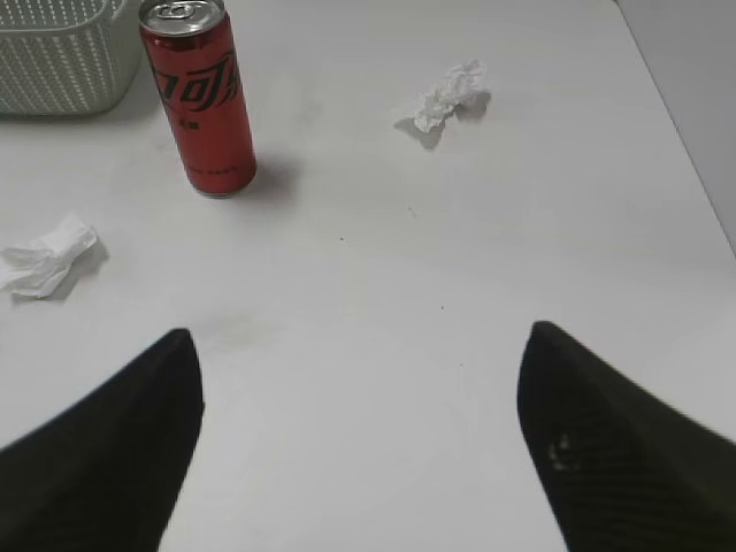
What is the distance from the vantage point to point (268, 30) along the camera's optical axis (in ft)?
1.952

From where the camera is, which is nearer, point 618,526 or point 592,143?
point 618,526

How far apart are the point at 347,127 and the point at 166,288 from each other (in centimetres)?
21.0

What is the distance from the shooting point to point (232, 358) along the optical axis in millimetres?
367

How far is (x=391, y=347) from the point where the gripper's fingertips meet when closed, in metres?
0.251

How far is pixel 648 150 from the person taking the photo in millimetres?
472

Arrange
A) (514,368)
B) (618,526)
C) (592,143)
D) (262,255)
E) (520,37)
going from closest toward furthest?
1. (618,526)
2. (514,368)
3. (262,255)
4. (592,143)
5. (520,37)

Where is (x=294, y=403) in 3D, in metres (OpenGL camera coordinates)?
(-0.047, -0.091, -0.348)

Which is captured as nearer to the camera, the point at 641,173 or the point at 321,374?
the point at 321,374

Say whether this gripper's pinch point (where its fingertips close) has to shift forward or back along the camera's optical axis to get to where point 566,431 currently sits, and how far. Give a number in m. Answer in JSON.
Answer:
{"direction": "back", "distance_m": 0.020}

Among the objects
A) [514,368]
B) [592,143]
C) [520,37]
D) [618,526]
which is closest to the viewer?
[618,526]

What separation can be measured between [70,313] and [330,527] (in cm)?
22.9

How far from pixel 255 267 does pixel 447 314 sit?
142 millimetres

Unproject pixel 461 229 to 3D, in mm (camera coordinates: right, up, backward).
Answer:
(69, 19, -427)

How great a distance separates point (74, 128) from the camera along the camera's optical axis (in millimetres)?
506

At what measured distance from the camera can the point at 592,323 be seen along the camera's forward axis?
1.232 ft

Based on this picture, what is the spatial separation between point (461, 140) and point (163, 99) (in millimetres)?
241

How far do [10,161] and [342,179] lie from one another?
283 mm

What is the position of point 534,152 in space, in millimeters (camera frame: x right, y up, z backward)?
(137, 86, -475)

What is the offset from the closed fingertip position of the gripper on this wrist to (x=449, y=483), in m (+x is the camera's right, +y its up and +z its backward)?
(0.045, -0.102, -0.196)

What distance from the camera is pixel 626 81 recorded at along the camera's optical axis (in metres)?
0.527

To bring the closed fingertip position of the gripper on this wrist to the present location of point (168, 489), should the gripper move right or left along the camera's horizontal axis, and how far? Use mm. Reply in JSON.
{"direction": "left", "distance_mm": 35}

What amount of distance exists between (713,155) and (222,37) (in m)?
0.376

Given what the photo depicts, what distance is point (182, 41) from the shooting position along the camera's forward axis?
344 mm

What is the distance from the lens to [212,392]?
354 millimetres

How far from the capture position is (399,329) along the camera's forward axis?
377 millimetres

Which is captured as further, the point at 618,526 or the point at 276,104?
the point at 276,104
